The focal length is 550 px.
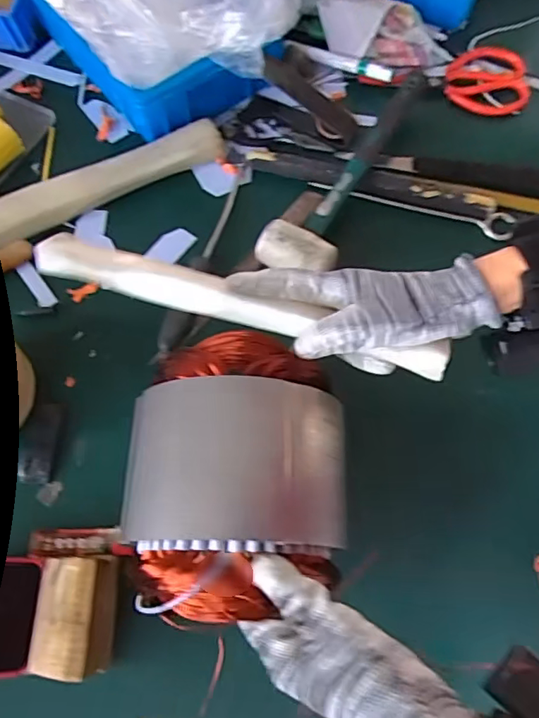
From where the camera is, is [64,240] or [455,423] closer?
[64,240]

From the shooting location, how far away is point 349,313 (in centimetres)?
34.6

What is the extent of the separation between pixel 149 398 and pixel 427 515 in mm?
265

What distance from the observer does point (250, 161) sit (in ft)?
1.94

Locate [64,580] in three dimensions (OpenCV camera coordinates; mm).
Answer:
(-151, 163, 401)

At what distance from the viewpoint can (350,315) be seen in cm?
34.5

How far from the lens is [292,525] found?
0.34 meters

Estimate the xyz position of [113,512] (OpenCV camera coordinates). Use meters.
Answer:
(-0.135, 0.133, 0.472)

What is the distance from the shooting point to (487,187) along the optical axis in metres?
0.59

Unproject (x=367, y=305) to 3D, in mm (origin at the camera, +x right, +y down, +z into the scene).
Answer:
(61, -33, 341)

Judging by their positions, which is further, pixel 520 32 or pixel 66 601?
pixel 520 32

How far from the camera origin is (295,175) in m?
0.59

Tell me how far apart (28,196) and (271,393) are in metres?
0.36

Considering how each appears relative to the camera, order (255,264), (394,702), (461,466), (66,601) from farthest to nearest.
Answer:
(255,264), (461,466), (66,601), (394,702)

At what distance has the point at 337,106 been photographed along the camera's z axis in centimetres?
60.7

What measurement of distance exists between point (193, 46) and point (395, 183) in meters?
0.24

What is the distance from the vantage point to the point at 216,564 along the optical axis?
32.5 cm

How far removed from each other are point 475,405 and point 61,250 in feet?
1.24

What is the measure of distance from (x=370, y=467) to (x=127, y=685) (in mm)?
260

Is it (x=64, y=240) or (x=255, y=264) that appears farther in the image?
(x=255, y=264)

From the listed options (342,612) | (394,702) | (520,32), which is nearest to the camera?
(394,702)

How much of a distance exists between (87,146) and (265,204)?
210 mm

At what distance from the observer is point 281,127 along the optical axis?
616 millimetres
